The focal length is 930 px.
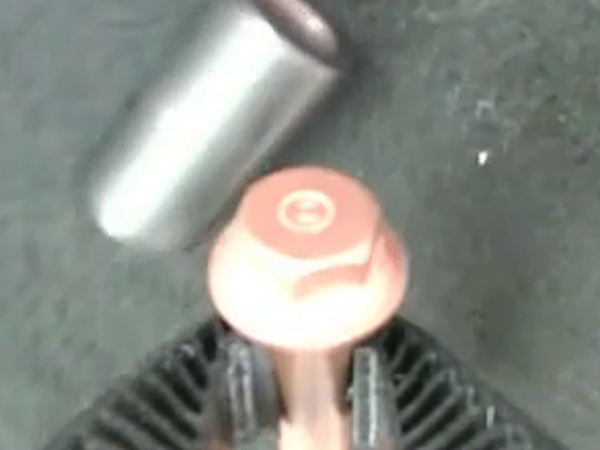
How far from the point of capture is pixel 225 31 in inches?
4.57

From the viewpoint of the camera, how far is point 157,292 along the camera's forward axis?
0.145m

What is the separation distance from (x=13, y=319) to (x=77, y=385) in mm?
16

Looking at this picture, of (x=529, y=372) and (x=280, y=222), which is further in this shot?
(x=529, y=372)

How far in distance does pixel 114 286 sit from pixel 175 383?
0.037 metres

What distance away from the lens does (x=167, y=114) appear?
0.123m

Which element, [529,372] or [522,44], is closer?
[522,44]

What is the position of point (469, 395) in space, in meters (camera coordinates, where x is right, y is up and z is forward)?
(0.019, -0.019, 0.105)

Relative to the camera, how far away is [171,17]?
12.1cm

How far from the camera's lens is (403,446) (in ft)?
0.327

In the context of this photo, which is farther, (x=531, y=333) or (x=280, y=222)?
(x=531, y=333)

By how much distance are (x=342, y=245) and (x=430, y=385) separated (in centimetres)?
1.9

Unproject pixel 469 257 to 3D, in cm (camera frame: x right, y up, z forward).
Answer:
(2.5, -0.5, 13.8)

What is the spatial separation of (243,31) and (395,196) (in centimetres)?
3.4

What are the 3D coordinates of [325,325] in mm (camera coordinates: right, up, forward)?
(3, -12, 111)

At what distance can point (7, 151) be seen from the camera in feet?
0.434

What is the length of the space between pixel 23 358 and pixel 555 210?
8.6 centimetres

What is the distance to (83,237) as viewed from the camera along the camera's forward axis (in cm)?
14.0

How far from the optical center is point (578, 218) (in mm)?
134

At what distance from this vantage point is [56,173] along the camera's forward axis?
0.440 feet
